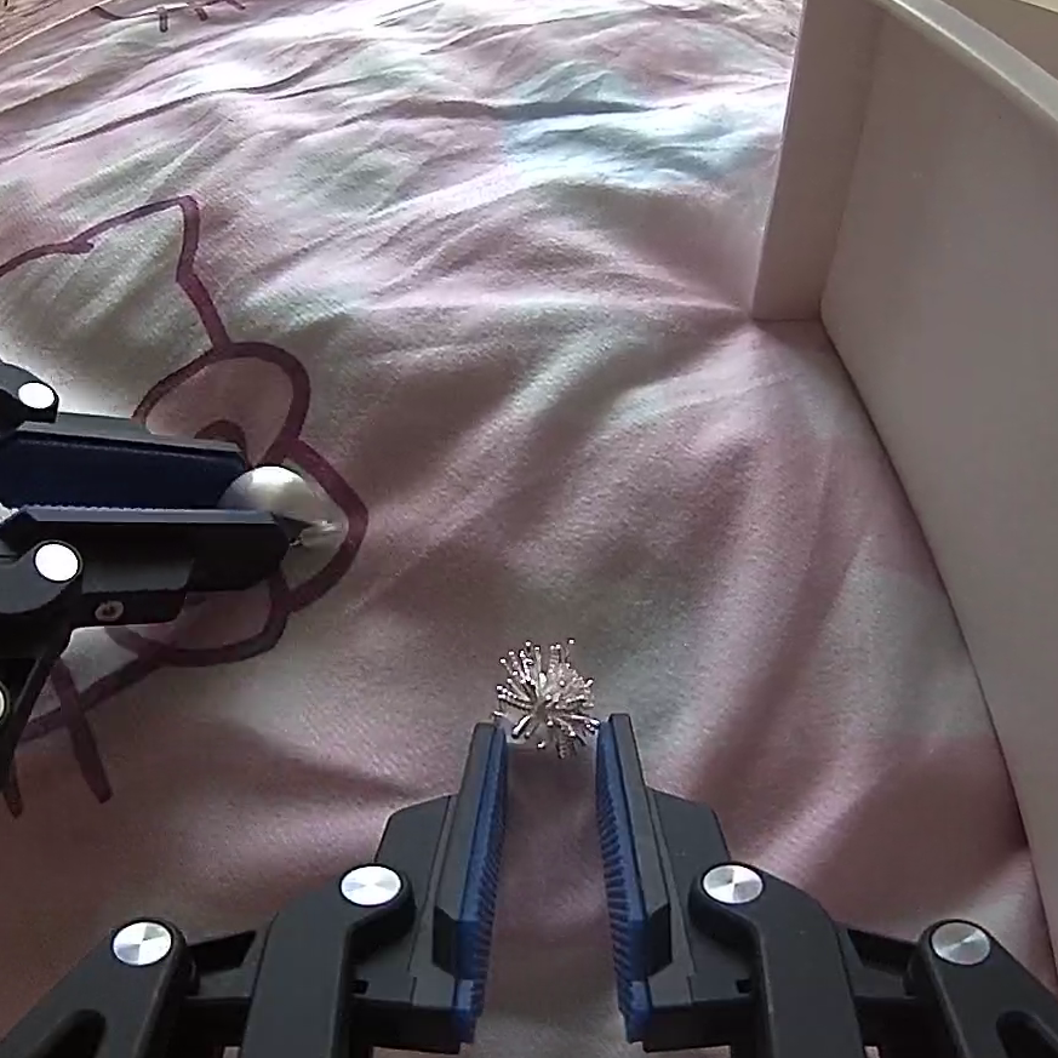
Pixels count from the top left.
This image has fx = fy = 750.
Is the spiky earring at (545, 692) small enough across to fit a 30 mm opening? Yep
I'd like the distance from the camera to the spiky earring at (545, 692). 12.8 cm
